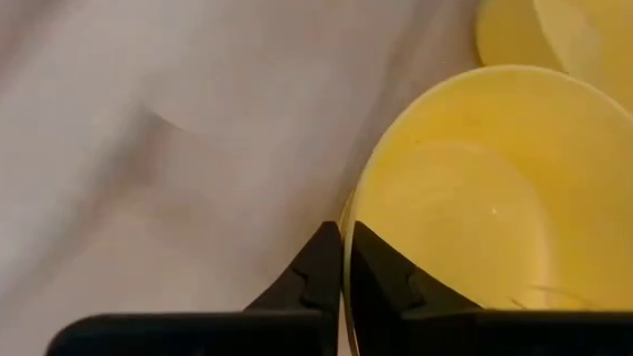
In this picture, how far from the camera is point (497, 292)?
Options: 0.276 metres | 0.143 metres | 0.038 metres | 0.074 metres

0.143 metres

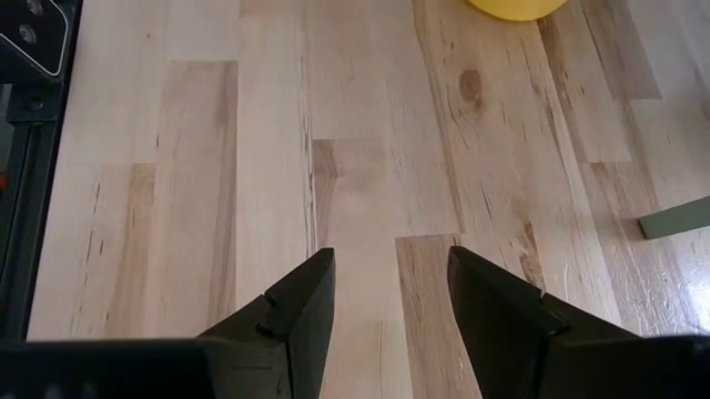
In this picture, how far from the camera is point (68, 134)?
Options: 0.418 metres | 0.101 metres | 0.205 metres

0.205 metres

